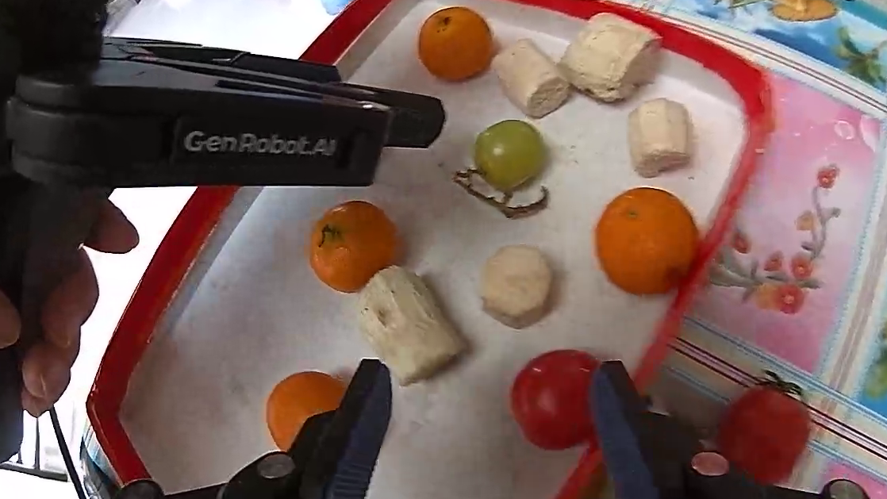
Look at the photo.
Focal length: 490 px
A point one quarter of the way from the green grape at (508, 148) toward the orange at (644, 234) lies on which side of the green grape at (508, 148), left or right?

Right

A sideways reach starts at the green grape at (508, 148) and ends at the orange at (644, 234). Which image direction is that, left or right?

Right

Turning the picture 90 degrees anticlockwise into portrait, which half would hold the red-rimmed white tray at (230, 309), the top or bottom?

Bottom

